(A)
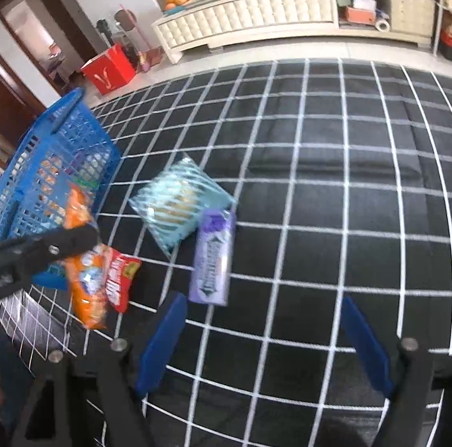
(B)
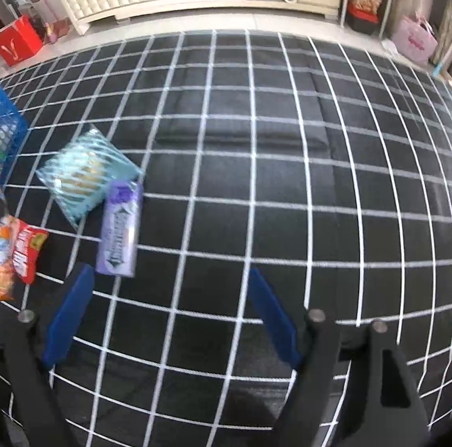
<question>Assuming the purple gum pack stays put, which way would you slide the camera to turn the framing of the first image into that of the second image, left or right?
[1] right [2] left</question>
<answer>[1] right</answer>
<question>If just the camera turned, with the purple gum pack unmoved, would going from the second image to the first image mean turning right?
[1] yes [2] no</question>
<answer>[2] no</answer>
